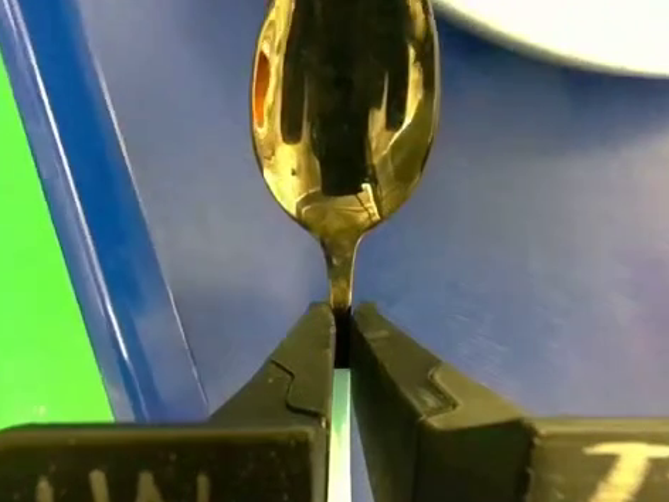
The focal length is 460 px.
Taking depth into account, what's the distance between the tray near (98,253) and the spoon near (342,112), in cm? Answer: 9.3 cm.
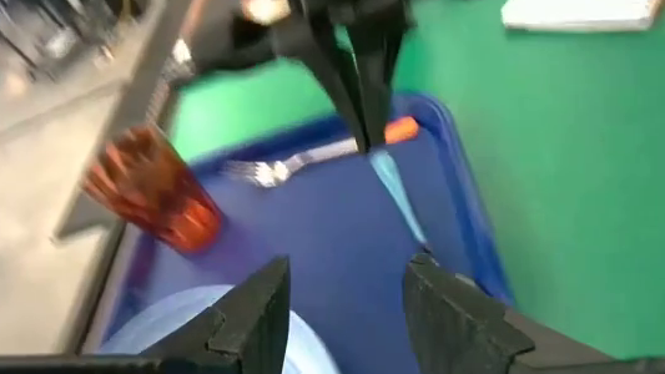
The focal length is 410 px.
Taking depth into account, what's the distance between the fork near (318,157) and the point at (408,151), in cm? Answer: 9.5 cm.
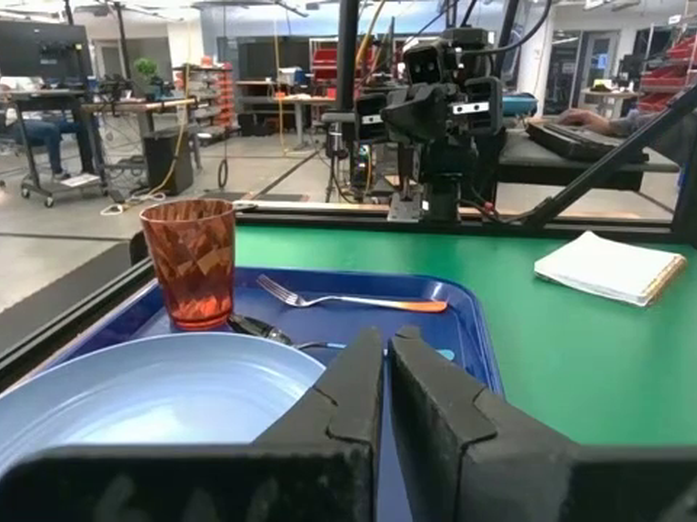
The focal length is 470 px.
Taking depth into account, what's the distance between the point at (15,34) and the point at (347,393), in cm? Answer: 463.1 cm.
